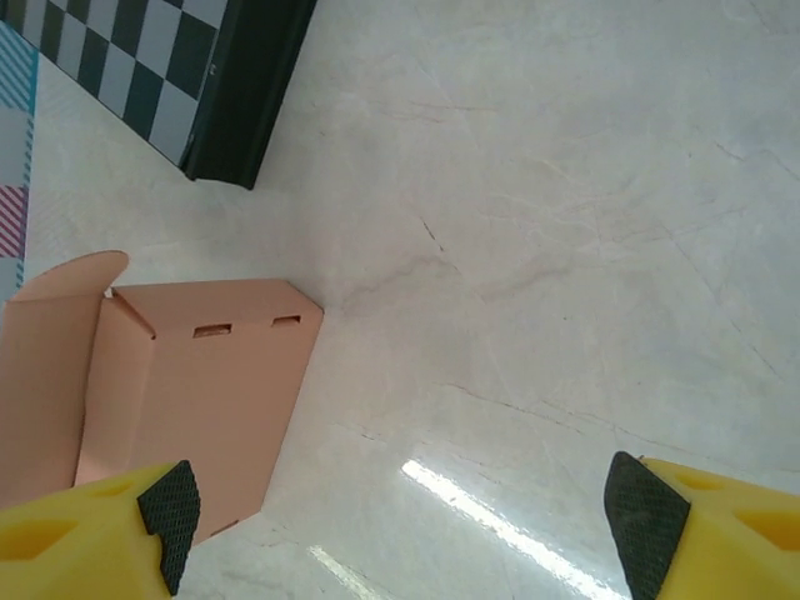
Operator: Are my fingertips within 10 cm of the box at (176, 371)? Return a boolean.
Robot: False
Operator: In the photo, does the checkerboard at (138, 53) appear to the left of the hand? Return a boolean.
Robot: True
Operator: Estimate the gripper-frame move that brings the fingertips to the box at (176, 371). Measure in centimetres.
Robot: Go 9.7 cm left, 5.0 cm down and 11.0 cm forward.
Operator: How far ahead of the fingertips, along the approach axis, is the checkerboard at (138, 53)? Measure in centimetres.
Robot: Around 28.0 cm forward.
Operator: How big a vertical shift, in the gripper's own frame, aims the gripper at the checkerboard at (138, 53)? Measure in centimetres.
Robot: The checkerboard at (138, 53) is 7.8 cm up.
